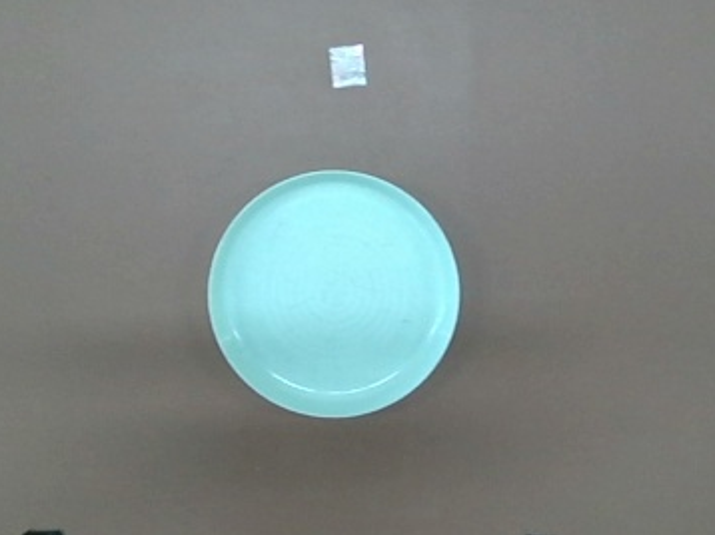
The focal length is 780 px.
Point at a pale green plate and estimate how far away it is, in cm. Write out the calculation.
Pixel: (332, 292)
Edges: (208, 294), (458, 294)
Span in the image = 458 - 208 = 250 px
Physical span ≈ 18.5 cm
Depth = focal length * physical span / span in the image = 780 * 18.5 / 250 = 57.7 cm
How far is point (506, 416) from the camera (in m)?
0.602
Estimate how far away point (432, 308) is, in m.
0.585
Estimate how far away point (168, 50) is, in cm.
56.5
